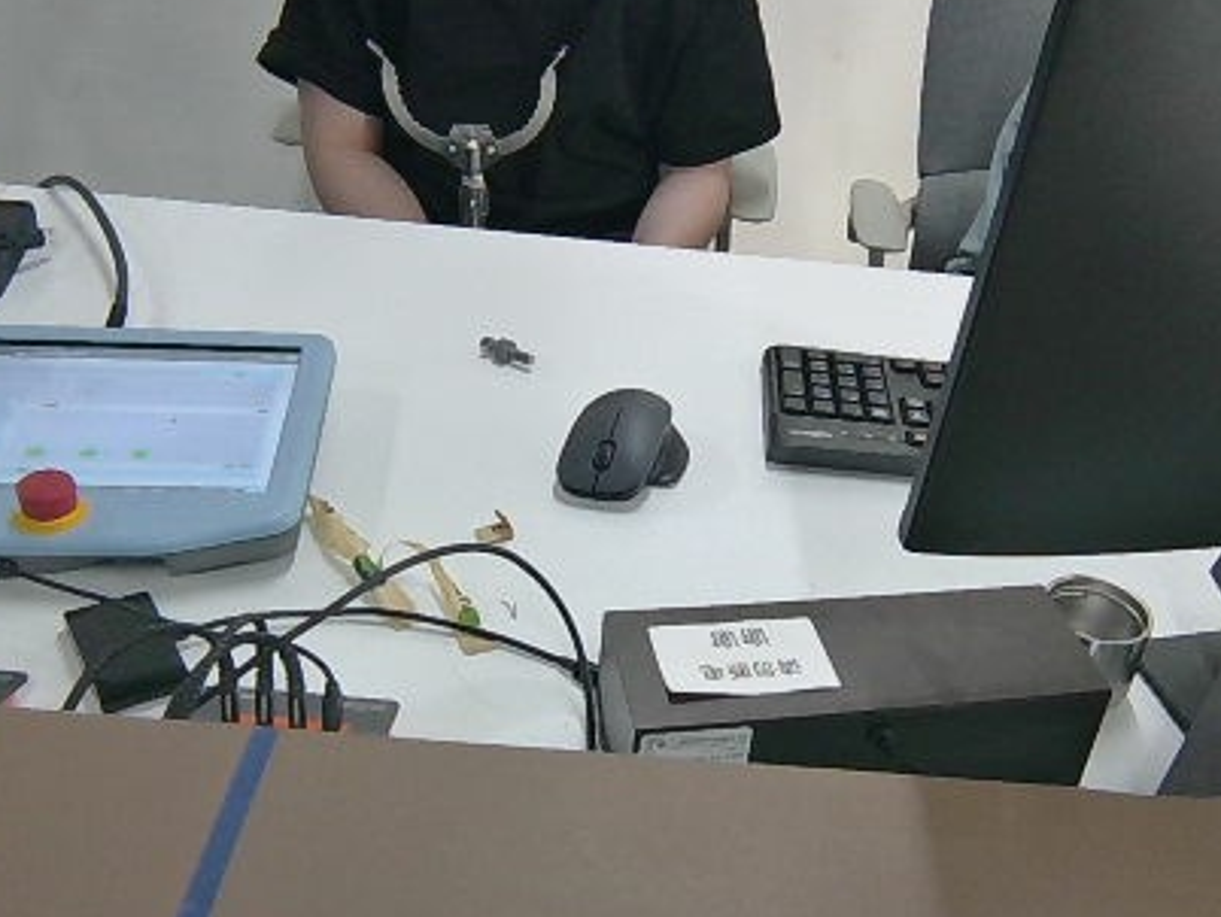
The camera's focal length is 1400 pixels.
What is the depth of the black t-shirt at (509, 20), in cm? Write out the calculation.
Real size ≈ 50.0 cm
Endpoints: (285, 3), (763, 41)
Size in the image = sqrt((763 - 285)^2 + (41 - 3)^2) = 480 px
Distance = focal length * real size / size in the image = 1400 * 50.0 / 480 = 145.8 cm
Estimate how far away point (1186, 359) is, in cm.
56.0
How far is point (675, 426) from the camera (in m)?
0.89
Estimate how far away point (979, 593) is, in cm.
69.9
